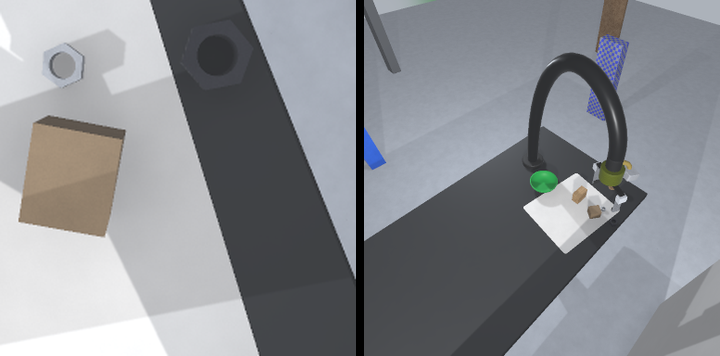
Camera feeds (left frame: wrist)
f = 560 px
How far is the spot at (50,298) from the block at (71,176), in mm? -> About 74 mm, straight-line.
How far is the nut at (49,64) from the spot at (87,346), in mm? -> About 132 mm, straight-line.
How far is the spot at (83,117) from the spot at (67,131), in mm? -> About 33 mm, straight-line.
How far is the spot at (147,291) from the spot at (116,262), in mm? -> About 20 mm, straight-line.
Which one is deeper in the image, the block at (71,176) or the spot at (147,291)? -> It's the spot at (147,291).
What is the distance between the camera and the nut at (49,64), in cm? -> Somewhere near 22.8 cm.
